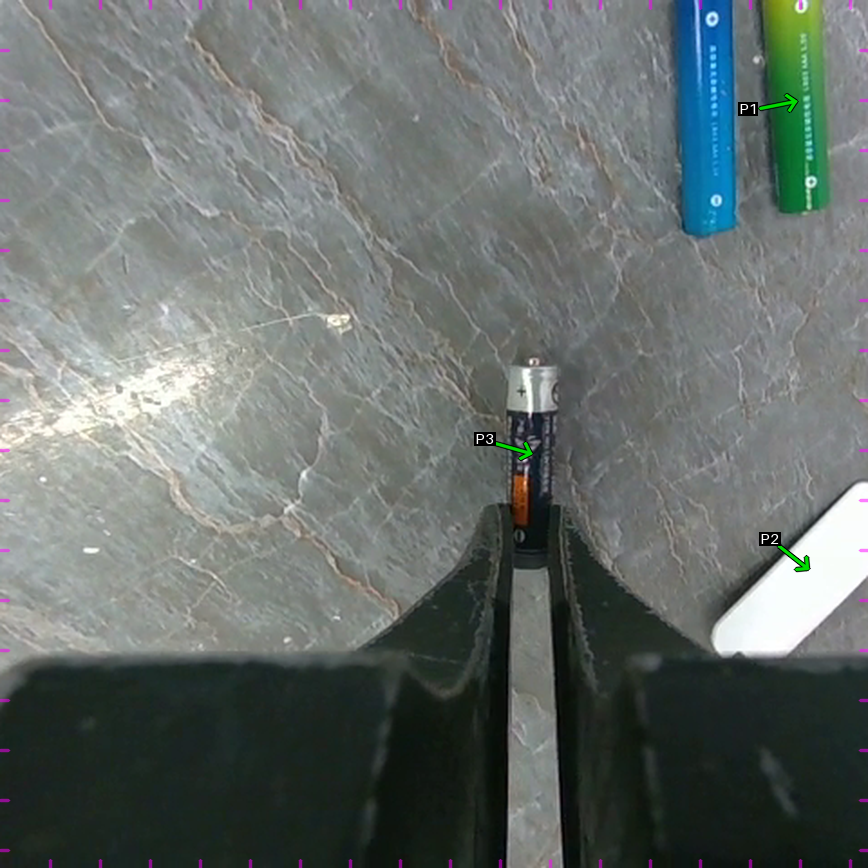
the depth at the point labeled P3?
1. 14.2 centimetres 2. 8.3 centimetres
1
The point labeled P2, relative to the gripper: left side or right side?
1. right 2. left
1
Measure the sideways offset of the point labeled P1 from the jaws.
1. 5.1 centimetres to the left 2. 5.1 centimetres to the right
2
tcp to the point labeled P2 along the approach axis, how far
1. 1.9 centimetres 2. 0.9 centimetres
2
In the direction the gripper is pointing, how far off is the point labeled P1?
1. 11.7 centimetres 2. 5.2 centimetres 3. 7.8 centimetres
2
